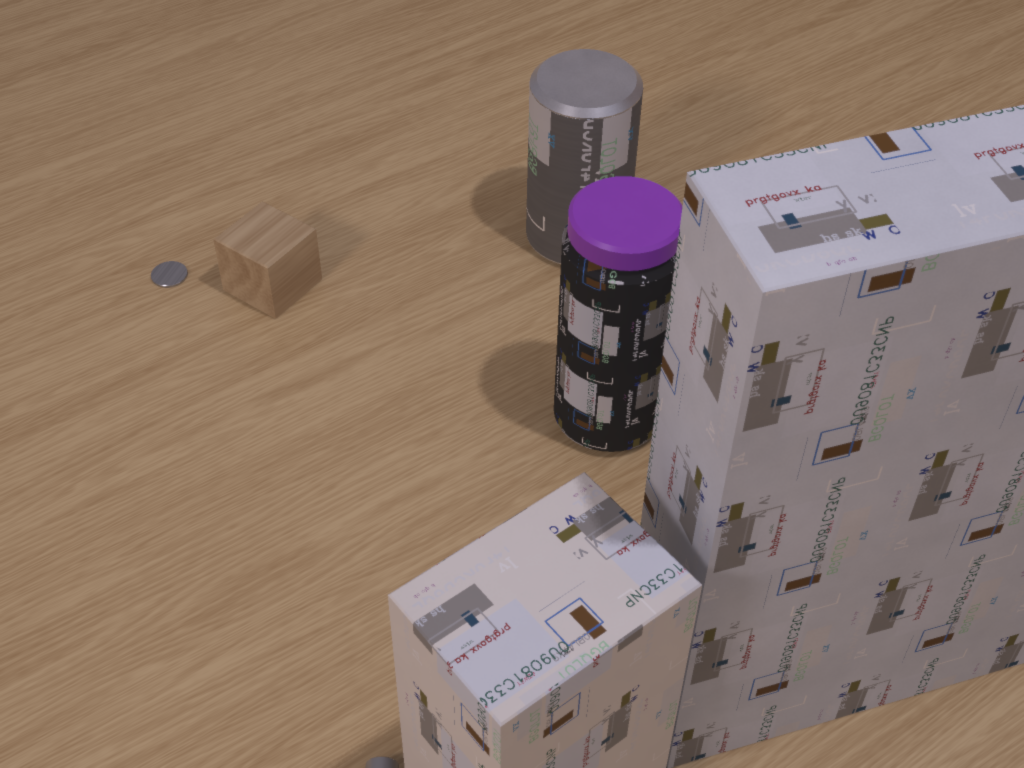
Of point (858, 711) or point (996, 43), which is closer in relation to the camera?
point (858, 711)

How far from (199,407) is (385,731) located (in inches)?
9.25

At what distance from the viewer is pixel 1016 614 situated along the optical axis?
2.101ft

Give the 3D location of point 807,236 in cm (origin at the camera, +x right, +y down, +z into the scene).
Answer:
(9.2, -4.6, 43.4)

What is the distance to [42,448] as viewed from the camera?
0.770 metres

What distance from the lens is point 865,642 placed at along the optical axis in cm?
61.3

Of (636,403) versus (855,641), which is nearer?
(855,641)

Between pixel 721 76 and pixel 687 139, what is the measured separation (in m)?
0.081

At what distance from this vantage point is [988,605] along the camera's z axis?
2.048 ft

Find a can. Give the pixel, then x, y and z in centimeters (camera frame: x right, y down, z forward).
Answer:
(577, 136), at (3.7, -14.2, 79.4)

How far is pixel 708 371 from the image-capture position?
477 mm

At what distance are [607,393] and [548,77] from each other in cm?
19.9

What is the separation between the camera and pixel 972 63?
1.028 meters

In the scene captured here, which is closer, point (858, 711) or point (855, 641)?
point (855, 641)

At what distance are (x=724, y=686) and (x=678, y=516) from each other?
0.100 metres

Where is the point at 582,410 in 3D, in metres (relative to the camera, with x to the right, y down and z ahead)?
(0.038, 0.014, 0.748)

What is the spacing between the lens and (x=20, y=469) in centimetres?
76.0

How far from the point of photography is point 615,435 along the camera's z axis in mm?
755
